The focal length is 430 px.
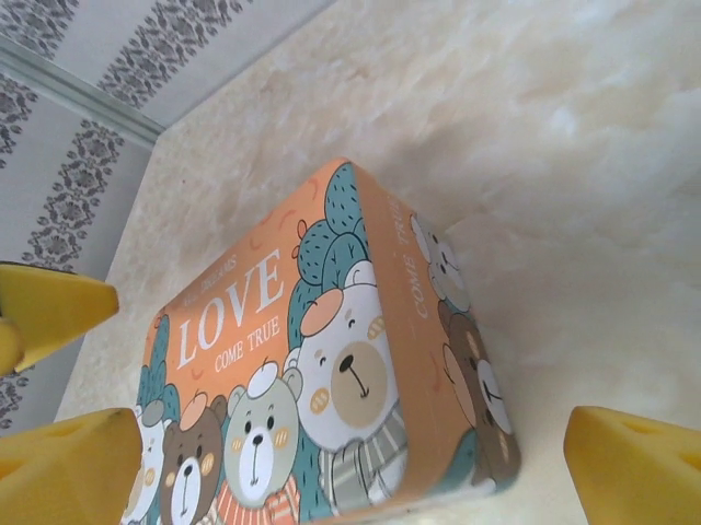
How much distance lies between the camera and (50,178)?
2.227 feet

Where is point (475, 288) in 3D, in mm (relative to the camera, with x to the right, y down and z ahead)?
(57, 10, 195)

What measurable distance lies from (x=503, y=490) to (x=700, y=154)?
0.454ft

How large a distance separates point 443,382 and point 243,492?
0.256 feet

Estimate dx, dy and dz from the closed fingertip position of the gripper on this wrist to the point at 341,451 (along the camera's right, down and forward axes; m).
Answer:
(-0.003, 0.017, 0.029)

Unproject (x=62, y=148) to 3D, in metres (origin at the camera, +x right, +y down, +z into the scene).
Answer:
(-0.467, -0.193, 0.692)

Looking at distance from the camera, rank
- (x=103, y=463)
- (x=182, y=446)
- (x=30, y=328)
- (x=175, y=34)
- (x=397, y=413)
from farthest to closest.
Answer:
(x=175, y=34)
(x=30, y=328)
(x=182, y=446)
(x=397, y=413)
(x=103, y=463)

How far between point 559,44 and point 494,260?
11.3 centimetres

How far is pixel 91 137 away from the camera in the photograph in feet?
2.366

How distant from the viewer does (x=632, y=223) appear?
0.157 meters

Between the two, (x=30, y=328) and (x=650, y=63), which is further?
(x=30, y=328)

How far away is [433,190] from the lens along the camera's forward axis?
0.767 feet

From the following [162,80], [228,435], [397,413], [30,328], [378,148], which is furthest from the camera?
[162,80]

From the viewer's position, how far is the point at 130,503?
0.200 m

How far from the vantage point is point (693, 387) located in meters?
0.130

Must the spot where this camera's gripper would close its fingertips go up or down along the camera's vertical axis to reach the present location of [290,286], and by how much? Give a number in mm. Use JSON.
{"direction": "up", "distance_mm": 28}

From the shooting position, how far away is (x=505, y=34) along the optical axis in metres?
0.235

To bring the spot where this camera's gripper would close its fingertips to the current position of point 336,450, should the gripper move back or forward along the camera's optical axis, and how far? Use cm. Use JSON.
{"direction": "forward", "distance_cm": 3.1}

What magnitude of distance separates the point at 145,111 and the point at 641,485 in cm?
83.5

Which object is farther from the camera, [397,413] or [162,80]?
[162,80]

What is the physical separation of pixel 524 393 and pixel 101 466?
14.2cm

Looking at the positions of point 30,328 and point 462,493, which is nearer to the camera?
point 462,493

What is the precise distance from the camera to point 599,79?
0.610 feet

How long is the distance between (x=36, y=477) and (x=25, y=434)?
0.018 metres

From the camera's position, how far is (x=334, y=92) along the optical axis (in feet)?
1.138

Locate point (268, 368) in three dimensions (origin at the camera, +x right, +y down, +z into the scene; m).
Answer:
(-0.031, 0.038, 0.161)

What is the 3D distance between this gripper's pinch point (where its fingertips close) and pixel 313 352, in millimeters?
55
